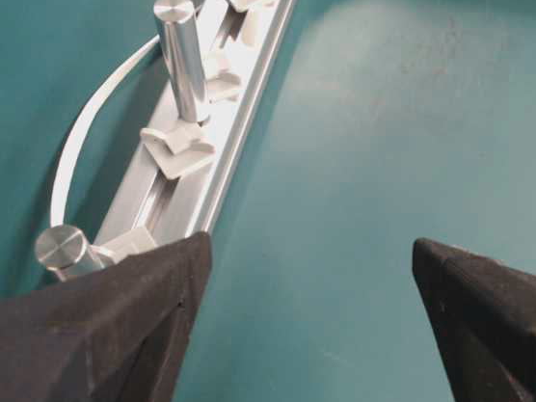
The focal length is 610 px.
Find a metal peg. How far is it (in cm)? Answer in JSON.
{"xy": [174, 12], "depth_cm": 17.0}
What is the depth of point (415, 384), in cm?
20.8
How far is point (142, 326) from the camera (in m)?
0.10
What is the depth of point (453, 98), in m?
0.26
